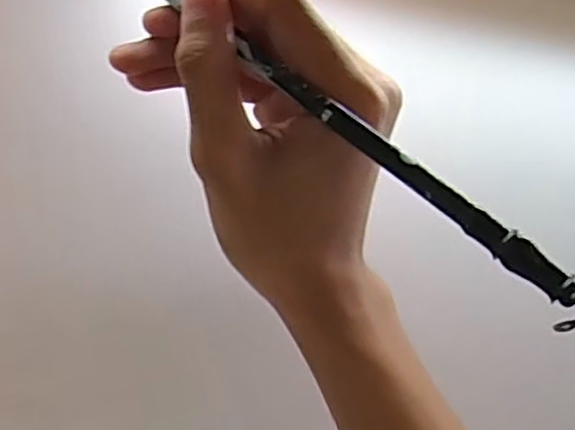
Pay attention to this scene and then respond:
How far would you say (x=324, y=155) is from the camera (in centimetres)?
23.9

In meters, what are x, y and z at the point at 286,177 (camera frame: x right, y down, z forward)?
(0.000, -0.013, 0.236)

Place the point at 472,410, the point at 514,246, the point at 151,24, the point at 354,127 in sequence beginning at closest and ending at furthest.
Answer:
1. the point at 514,246
2. the point at 354,127
3. the point at 151,24
4. the point at 472,410

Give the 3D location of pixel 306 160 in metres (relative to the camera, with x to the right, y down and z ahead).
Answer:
(0.007, -0.019, 0.238)

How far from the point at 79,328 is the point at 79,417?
4.4 cm

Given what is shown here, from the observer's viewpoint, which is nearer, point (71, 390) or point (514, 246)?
point (514, 246)

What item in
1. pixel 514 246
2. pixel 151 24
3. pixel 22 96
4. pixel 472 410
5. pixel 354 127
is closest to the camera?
pixel 514 246

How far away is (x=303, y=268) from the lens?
252mm

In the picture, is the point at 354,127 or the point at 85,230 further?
the point at 85,230

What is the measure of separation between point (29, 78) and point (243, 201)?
0.134 m

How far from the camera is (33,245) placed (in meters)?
0.325

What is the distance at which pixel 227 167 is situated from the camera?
0.235 m

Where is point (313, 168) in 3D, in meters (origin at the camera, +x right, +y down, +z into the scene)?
(0.009, -0.016, 0.238)

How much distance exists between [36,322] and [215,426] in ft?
0.340

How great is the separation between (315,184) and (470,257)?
0.738 m

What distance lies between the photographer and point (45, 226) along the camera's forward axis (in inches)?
12.81

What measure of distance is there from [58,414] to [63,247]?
0.267 ft

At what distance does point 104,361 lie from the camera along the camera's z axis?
339mm

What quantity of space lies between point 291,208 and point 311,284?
32mm

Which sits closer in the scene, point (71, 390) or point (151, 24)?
point (151, 24)

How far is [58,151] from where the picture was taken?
0.320 meters

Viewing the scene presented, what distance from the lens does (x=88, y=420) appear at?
0.342 meters

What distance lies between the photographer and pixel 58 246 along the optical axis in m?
0.328
